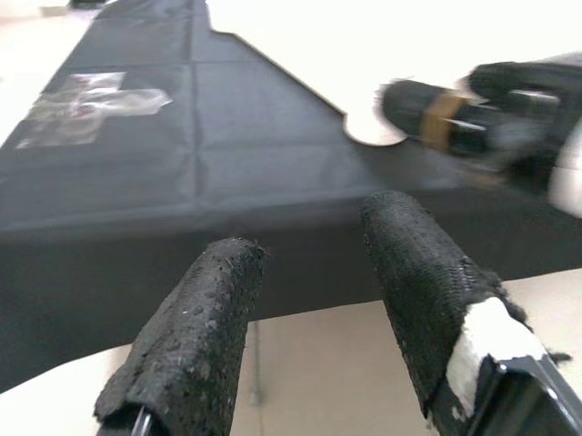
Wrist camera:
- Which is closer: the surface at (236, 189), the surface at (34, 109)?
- The surface at (236, 189)
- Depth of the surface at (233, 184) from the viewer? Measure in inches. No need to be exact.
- 10 inches
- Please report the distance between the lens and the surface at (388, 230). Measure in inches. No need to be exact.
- 3 inches
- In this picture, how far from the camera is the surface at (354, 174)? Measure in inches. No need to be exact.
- 11 inches
